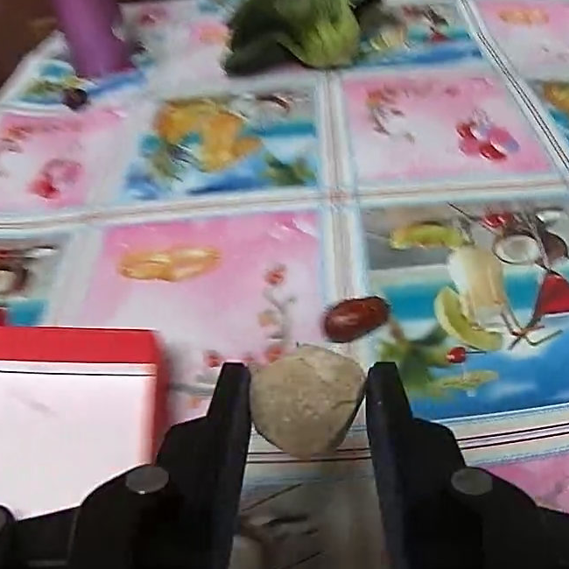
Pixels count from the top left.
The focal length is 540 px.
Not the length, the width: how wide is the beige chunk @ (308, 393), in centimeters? 2.4 cm
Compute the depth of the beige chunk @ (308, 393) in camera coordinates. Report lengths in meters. 0.115 m
